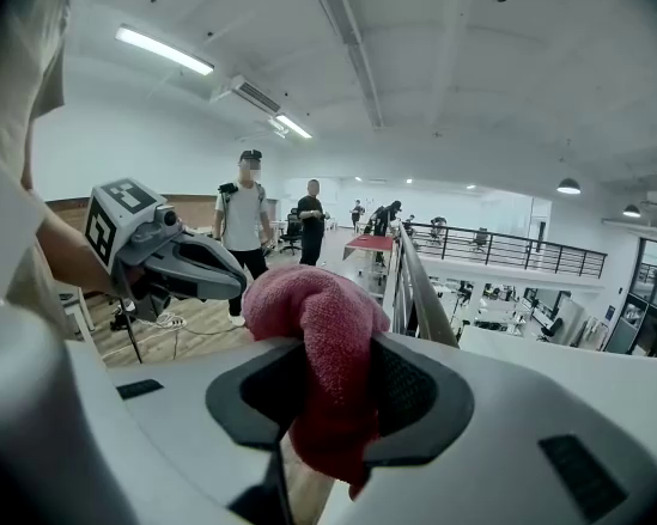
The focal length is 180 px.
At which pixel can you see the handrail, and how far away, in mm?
(423, 291), 524 mm

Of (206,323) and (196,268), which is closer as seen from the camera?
(196,268)

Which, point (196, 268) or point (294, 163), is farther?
point (294, 163)

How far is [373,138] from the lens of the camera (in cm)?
411.9

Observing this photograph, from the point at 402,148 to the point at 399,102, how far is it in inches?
51.81

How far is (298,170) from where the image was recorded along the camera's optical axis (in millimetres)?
5390

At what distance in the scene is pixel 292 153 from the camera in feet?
17.165

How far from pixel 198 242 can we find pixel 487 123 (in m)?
5.451

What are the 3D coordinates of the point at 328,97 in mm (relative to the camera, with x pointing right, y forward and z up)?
(-51, 2847, 3334)

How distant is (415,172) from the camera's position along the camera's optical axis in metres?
4.158

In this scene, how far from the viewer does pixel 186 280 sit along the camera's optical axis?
6.57 inches

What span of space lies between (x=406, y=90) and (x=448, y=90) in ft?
2.669

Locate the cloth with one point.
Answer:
[317,305]

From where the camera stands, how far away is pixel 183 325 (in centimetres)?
169.3

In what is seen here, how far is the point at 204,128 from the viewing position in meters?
2.688

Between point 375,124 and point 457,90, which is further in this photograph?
point 375,124

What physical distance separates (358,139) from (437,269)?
431.1 cm

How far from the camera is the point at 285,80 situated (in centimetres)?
231.8

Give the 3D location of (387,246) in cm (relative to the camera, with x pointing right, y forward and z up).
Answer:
(90.5, 271.6, 23.3)
